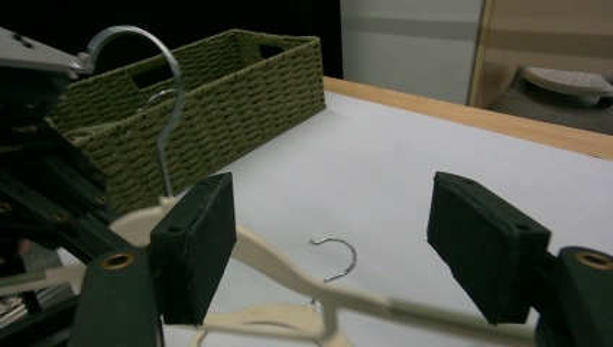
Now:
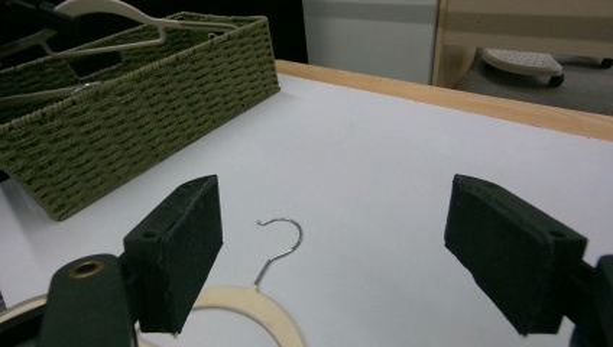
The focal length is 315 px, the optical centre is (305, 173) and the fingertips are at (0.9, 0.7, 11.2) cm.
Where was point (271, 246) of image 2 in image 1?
[325, 266]
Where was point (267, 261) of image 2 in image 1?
[322, 282]
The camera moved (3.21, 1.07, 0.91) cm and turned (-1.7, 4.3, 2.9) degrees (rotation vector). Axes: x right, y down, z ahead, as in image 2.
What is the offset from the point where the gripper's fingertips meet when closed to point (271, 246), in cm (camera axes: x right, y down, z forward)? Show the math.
In image 1: (325, 266)
Lens distortion: small
Without the rotation = (325, 266) rotated by (1.7, -4.3, -2.9) degrees = (306, 255)
Shift in x = 306 - 271 = 35 px
Pixels from centre = 306 - 305 = 1 px
Depth = (focal length * move right - pixels from centre * move ahead) / shift = (315 * 3.21 - 1 * 0.91) / 35 = (1011.15 - 0.91) / 35 = 1010.24 / 35 = 28.9 cm
Right of the camera = (x - centre x) * depth / focal length = (271 - 305) * 28.9 / 315 = -3.1 cm
Down from the camera = (y - centre y) * depth / focal length = (246 - 173) * 28.9 / 315 = 6.7 cm
Offset = (right, down, depth) - fingertips = (-3.1, 6.7, 28.9) - (0.9, 0.7, 11.2) = (-4.0, 6.0, 17.7) cm
Between the fingers? no
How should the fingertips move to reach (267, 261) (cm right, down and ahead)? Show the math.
In image 1: (322, 282)
Lens distortion: small
Without the rotation = (322, 282) rotated by (1.7, -4.3, -2.9) degrees = (303, 271)
Shift in x = 303 - 267 = 36 px
Pixels from centre = 303 - 305 = -2 px
Depth = (focal length * move right - pixels from centre * move ahead) / shift = (315 * 3.21 - (-2) * 0.91) / 36 = (1011.15 - (-1.82)) / 36 = 1012.97 / 36 = 28.1 cm
Right of the camera = (x - centre x) * depth / focal length = (267 - 305) * 28.1 / 315 = -3.4 cm
Down from the camera = (y - centre y) * depth / focal length = (261 - 173) * 28.1 / 315 = 7.9 cm
Offset = (right, down, depth) - fingertips = (-3.4, 7.9, 28.1) - (0.9, 0.7, 11.2) = (-4.3, 7.2, 16.9) cm
Between the fingers? no
